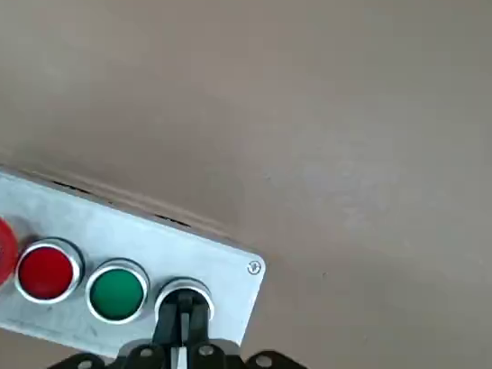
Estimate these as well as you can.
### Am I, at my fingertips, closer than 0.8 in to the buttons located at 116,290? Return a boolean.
False

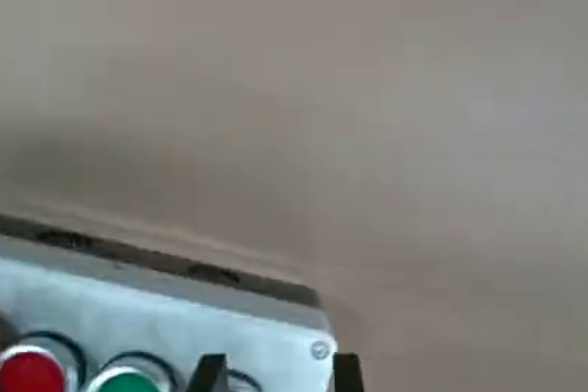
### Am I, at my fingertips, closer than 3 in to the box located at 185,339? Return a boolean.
True

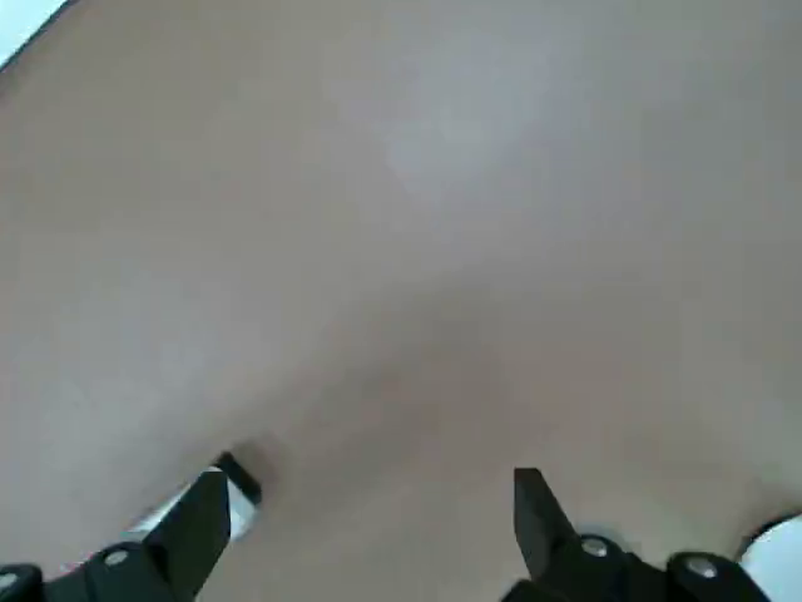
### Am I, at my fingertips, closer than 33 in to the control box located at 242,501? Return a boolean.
True

